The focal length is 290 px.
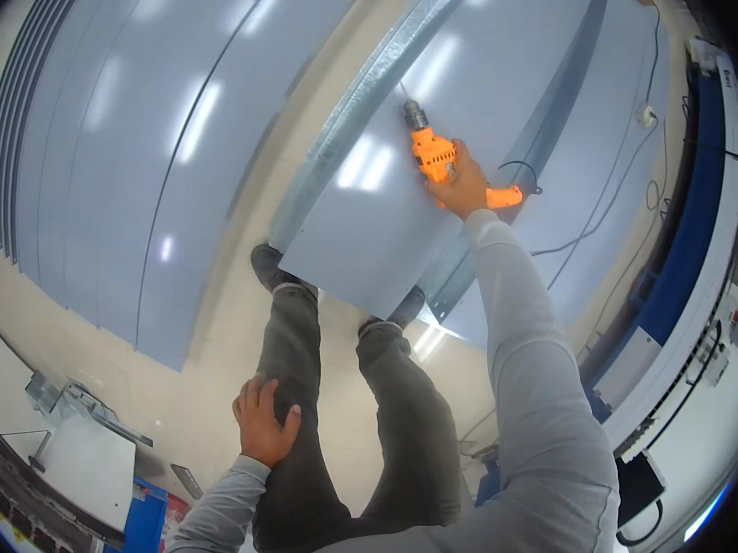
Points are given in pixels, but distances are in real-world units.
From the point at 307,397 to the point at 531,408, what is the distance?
47.5cm

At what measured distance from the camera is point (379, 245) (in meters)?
0.603

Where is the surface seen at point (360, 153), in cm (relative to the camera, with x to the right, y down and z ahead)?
(-8.6, -152.4, 331.5)

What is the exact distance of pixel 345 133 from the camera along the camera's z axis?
685 mm

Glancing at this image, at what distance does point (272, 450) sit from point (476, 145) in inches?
83.99

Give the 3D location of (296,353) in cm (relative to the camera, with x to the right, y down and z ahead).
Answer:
(-17.0, 18.5, 64.6)

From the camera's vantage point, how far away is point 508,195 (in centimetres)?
55.2

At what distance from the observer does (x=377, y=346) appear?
0.817 m

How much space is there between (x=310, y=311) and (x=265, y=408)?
14.54 inches

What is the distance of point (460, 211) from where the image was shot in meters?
0.489

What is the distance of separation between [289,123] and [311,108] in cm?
7.3

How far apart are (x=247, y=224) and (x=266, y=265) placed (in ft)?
0.439

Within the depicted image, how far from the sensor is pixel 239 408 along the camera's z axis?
0.446 meters

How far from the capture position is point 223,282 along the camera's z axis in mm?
828

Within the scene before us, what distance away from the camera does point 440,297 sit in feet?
3.055

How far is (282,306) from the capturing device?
74.7 centimetres

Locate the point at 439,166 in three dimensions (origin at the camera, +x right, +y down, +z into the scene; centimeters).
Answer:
(13.7, -20.9, 50.9)

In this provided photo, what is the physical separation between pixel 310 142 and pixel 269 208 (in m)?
0.219
